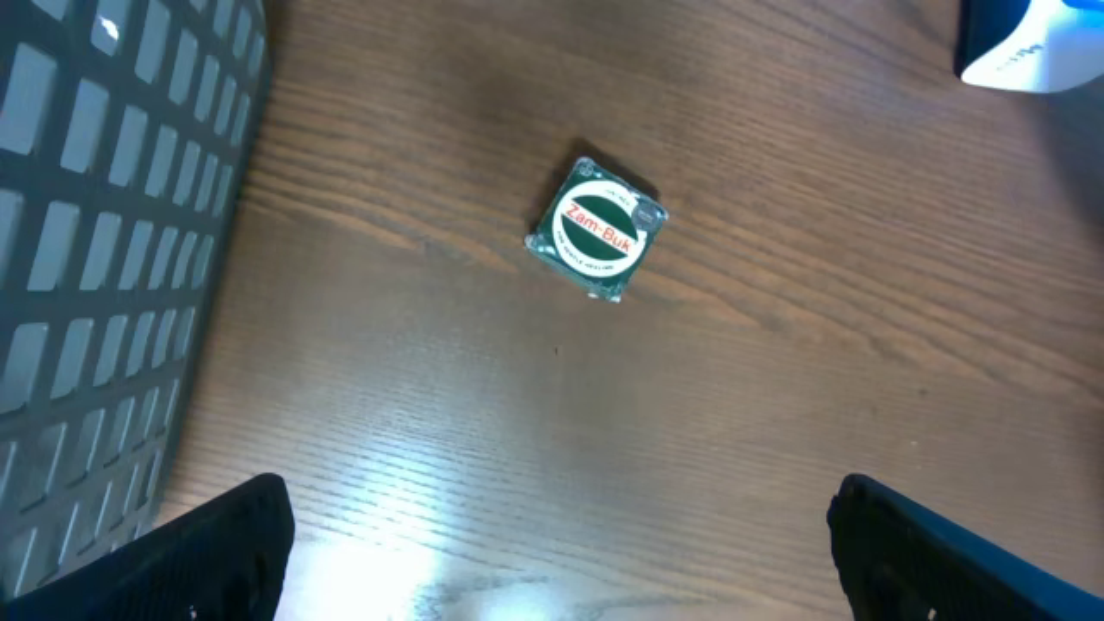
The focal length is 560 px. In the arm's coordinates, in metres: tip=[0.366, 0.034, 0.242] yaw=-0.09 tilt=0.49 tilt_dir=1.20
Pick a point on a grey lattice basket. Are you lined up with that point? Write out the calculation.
Grey lattice basket: at (135, 75)
Where the gripper would land: (491, 373)
Gap right in the image ≈ -0.121 m
Gap up in the image ≈ 0.110 m
Image right, in the arm's axes = (cos(yaw), sin(yaw)) = (cos(-0.09), sin(-0.09)) = (0.996, -0.090)
Image up, in the arm's axes = (-sin(yaw), cos(yaw)) = (0.090, 0.996)
Move = gap right × image right + gap up × image up = -0.121 × (0.996, -0.090) + 0.110 × (0.090, 0.996) = (-0.111, 0.120) m
Goal = tip + move = (0.366, 0.034) + (-0.111, 0.120) = (0.255, 0.154) m
Length of the move = √((-0.111)² + 0.120²) = 0.163 m
Lined up (within 0.02 m)? 0.163 ≥ 0.02, so no
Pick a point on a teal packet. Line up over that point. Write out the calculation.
Teal packet: at (592, 238)
Where the gripper would land: (491, 373)
Gap right in the image ≈ 0.056 m
Gap up in the image ≈ 0.079 m
Image right, in the arm's axes = (cos(yaw), sin(yaw)) = (cos(-0.09), sin(-0.09)) = (0.996, -0.090)
Image up, in the arm's axes = (-sin(yaw), cos(yaw)) = (0.090, 0.996)
Move = gap right × image right + gap up × image up = 0.056 × (0.996, -0.090) + 0.079 × (0.090, 0.996) = (0.063, 0.074) m
Goal = tip + move = (0.366, 0.034) + (0.063, 0.074) = (0.429, 0.108) m
Length of the move = √(0.063² + 0.074²) = 0.097 m
Already lined up (within 0.02 m)? 0.097 ≥ 0.02, so no
